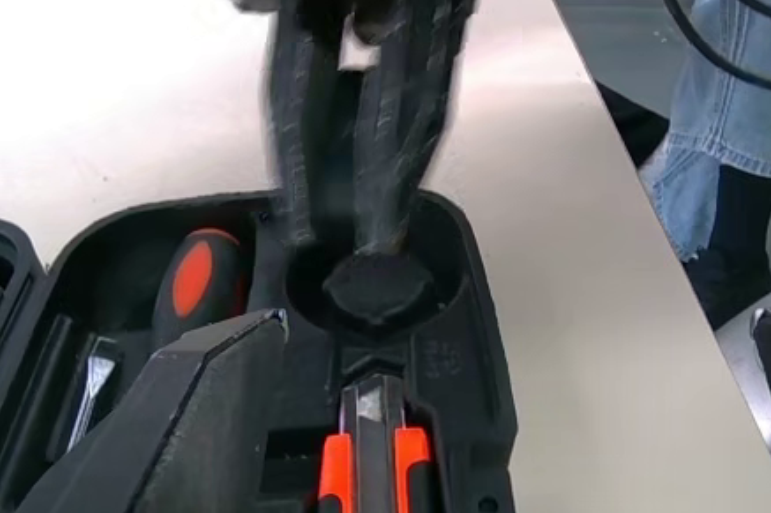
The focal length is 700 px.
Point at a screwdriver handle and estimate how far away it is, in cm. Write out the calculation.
Pixel: (202, 295)
Opposite edges: (157, 298), (244, 260)
Size in pixels = √((244 − 157)² + (298 − 260)²) = 95 px
Real size ≈ 3.0 cm
Depth = focal length × real size ÷ size in pixels = 700 × 3.0 ÷ 95 = 22.1 cm
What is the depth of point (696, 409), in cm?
21.2
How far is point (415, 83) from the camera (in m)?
0.18
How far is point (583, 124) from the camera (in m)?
0.31
